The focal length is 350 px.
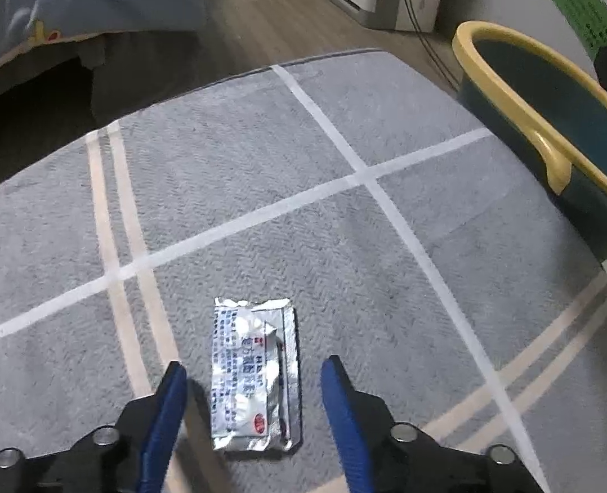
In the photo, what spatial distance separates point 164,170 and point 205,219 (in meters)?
0.042

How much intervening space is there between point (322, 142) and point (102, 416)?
0.561 ft

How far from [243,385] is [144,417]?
0.043 m

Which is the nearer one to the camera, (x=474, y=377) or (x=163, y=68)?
(x=474, y=377)

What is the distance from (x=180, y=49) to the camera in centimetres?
54.6

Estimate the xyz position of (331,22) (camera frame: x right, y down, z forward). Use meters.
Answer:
(0.097, -0.614, 0.808)

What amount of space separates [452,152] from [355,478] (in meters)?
0.180

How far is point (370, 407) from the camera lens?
0.088 meters

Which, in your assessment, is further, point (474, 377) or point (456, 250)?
point (456, 250)

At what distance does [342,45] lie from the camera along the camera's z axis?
727 millimetres

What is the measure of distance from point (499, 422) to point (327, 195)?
13.1 cm

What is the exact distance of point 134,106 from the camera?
0.537 meters

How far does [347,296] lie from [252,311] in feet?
0.130

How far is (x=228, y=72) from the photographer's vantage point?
0.628 m

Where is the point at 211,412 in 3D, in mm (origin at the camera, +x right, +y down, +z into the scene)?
(-31, 58, 108)

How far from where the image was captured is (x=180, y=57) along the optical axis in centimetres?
55.7

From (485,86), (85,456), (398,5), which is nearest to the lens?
(85,456)

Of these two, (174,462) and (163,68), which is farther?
(163,68)

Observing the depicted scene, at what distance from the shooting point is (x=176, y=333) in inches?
5.05

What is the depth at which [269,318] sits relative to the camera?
0.131 m

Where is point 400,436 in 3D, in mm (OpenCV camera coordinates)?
(25, 46, 74)

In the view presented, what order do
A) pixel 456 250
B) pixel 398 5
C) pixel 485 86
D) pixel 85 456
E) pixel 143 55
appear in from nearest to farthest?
1. pixel 85 456
2. pixel 456 250
3. pixel 485 86
4. pixel 143 55
5. pixel 398 5

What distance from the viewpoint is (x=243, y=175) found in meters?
0.170
